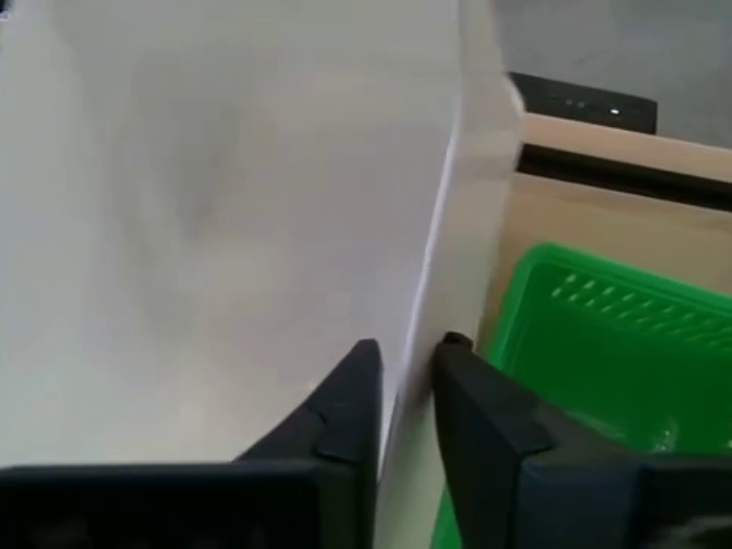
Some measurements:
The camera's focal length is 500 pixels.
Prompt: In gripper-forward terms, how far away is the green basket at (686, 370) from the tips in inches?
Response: 3.6 inches

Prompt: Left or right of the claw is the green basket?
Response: right

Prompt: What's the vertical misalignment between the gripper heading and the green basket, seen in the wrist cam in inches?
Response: down: 2.3 inches

